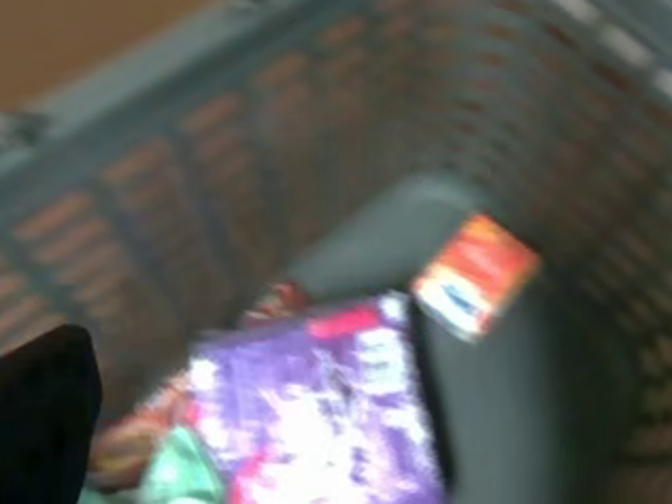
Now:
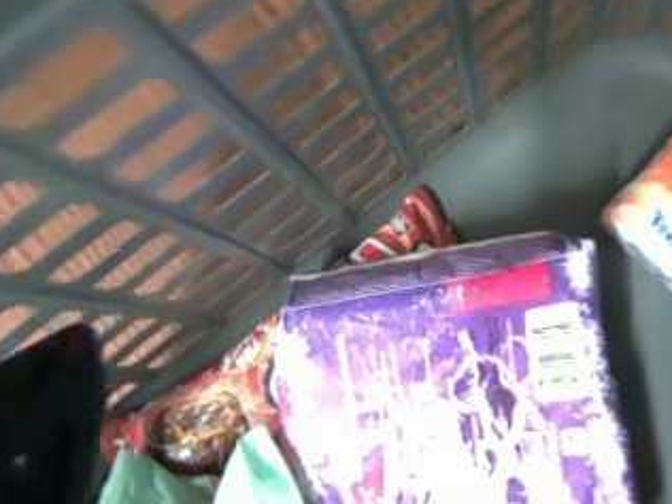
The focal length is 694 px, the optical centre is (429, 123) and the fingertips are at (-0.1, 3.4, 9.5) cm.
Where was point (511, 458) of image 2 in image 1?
[352, 430]
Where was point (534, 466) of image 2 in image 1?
[369, 437]
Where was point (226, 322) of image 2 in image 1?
[141, 381]
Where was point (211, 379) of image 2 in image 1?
[130, 420]
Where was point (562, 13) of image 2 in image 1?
[381, 160]
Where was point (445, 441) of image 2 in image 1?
[309, 420]
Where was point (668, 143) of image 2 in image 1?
[449, 240]
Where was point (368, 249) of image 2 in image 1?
[249, 319]
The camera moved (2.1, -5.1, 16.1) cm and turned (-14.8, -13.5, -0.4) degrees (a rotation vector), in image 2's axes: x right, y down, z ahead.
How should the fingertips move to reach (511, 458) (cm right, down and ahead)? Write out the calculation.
In image 1: (352, 430)
Lens distortion: small
Without the rotation = (352, 430) rotated by (14.8, 13.5, 0.4) degrees = (515, 233)
Disparity in y = 233 - 458 = -225 px
Pixels from centre = 233 - 123 = 110 px
Depth = (focal length * move down - pixels from centre * move ahead) / disparity = (694 * (-5.1) - 110 * 16.1) / (-225) = (-3539.4 - 1771) / (-225) = -5310.4 / (-225) = 23.6 cm
Right of the camera = (x - centre x) * depth / focal length = (511 - 429) * 23.6 / 694 = 2.8 cm
Down from the camera = (y - centre y) * depth / focal length = (458 - 123) * 23.6 / 694 = 11.4 cm
Offset = (right, down, depth) - fingertips = (2.8, 11.4, 23.6) - (-0.1, 3.4, 9.5) = (2.9, 8.0, 14.1) cm
Would closing now pinch that exact spot? no
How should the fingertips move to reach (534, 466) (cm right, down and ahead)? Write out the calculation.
In image 1: (369, 437)
Lens distortion: small
Without the rotation = (369, 437) rotated by (14.8, 13.5, 0.4) degrees = (531, 241)
Disparity in y = 241 - 466 = -225 px
Pixels from centre = 241 - 123 = 118 px
Depth = (focal length * move down - pixels from centre * move ahead) / disparity = (694 * (-5.1) - 118 * 16.1) / (-225) = (-3539.4 - 1899.8) / (-225) = -5439.2 / (-225) = 24.2 cm
Right of the camera = (x - centre x) * depth / focal length = (534 - 429) * 24.2 / 694 = 3.7 cm
Down from the camera = (y - centre y) * depth / focal length = (466 - 123) * 24.2 / 694 = 12.0 cm
Offset = (right, down, depth) - fingertips = (3.7, 12.0, 24.2) - (-0.1, 3.4, 9.5) = (3.8, 8.6, 14.7) cm
Would closing now pinch that exact spot? no
